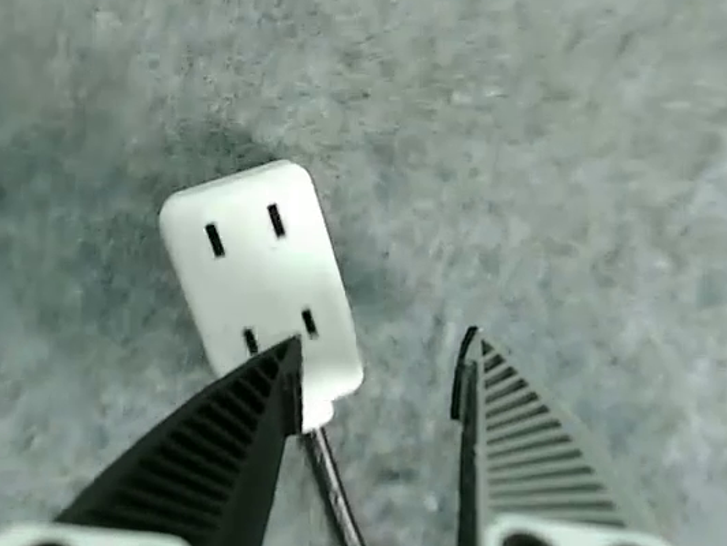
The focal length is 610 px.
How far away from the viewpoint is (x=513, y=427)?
0.323 ft

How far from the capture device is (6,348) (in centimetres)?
13.0

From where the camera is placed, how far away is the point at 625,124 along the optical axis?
0.148m

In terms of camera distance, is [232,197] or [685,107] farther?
[685,107]

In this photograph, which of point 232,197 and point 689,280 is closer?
point 232,197

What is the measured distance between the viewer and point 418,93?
0.141 meters

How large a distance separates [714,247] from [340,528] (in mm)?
111

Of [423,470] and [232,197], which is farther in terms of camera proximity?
[423,470]

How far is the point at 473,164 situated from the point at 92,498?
4.07 inches

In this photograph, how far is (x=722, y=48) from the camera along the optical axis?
151 millimetres

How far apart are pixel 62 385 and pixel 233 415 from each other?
0.170 feet

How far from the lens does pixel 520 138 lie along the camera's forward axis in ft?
0.474

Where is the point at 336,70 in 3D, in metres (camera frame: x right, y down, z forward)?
(-0.006, -0.045, 0.138)

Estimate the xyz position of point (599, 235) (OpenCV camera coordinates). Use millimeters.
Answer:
(56, -9, 149)

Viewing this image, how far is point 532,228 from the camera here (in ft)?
0.479

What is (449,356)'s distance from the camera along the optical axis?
0.145 m

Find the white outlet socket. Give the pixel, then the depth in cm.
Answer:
[261,276], 12.6 cm

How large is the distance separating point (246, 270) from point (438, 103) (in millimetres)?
58
